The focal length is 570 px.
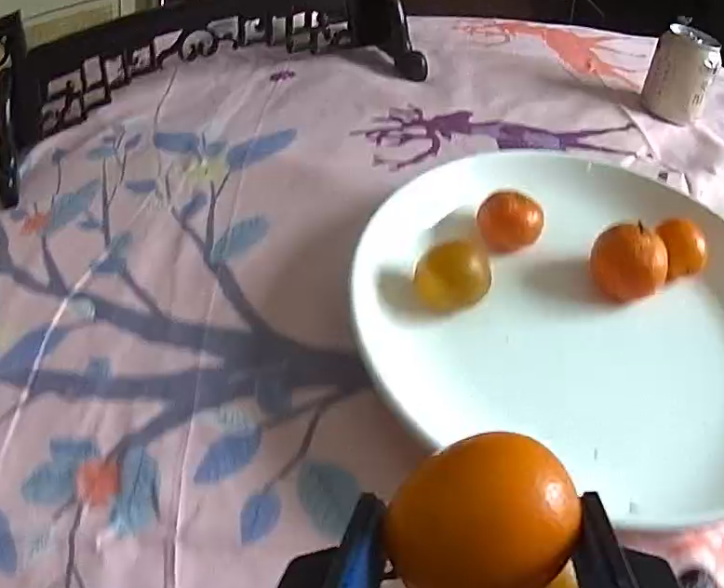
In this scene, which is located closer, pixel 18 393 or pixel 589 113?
pixel 18 393

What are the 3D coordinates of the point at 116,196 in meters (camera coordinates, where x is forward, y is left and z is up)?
(0.385, 0.179, 0.073)

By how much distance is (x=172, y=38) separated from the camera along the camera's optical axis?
461 mm

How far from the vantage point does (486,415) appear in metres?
0.25

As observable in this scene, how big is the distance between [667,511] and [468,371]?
112 millimetres

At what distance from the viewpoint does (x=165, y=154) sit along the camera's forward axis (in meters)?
0.41

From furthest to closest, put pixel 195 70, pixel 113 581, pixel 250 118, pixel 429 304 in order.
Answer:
pixel 195 70 > pixel 250 118 > pixel 429 304 > pixel 113 581

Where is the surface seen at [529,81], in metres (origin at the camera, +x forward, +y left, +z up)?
(0.514, -0.153, 0.211)

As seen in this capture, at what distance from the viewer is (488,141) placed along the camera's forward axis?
418mm

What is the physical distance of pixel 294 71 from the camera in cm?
52.0

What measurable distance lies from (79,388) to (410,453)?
0.572ft

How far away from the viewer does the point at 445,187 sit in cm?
33.2

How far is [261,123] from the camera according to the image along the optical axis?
1.446 ft

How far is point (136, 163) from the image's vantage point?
0.41m

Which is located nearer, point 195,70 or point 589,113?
point 589,113

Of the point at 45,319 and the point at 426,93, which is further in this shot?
the point at 426,93

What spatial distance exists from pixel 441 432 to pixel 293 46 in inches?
16.89

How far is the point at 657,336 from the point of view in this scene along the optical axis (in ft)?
0.91

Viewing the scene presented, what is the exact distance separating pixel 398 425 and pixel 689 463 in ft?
0.45

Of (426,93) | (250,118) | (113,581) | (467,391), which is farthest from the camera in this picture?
(426,93)

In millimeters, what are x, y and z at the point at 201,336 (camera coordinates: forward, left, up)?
(291, 84, -20)

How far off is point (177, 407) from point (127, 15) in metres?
0.35

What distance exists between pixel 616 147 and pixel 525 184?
137mm
